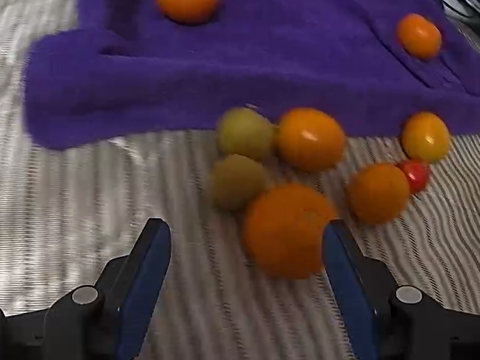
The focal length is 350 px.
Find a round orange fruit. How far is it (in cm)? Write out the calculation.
Position in the image: (285, 224)
Edges: (272, 276), (300, 184)
Size in pixels = sqrt((300 - 272)**2 + (276 - 184)**2) = 96 px
True size ~ 3.9 cm
Distance = focal length * true size / size in pixels = 350 * 3.9 / 96 = 14.2 cm
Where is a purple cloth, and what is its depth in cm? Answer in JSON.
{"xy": [301, 30], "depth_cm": 26.3}
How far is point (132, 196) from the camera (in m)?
0.15
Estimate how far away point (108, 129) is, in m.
0.16
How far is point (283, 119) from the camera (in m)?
0.18
